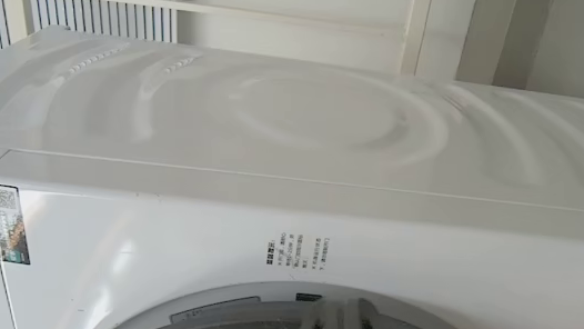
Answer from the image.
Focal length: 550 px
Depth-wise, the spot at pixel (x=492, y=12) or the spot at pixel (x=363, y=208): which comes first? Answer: the spot at pixel (x=363, y=208)
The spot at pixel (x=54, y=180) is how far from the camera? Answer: 0.413 m
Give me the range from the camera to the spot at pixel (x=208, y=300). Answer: 0.428 m
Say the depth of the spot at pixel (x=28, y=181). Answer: 0.409 m
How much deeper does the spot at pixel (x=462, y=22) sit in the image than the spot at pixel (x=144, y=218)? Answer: 0.945 m
